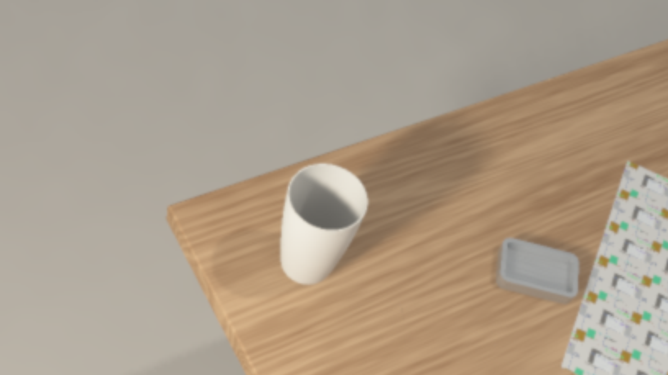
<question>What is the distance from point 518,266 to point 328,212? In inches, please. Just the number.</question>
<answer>8.6</answer>
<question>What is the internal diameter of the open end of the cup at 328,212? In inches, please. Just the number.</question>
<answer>2.9</answer>
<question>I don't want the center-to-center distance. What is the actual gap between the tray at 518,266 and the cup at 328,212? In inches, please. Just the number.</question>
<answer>6.7</answer>
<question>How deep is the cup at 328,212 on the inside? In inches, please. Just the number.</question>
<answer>4.4</answer>
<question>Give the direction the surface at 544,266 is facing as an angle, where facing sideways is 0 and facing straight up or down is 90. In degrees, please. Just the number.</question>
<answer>89</answer>
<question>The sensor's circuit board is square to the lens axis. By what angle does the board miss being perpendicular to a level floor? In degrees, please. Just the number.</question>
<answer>54</answer>
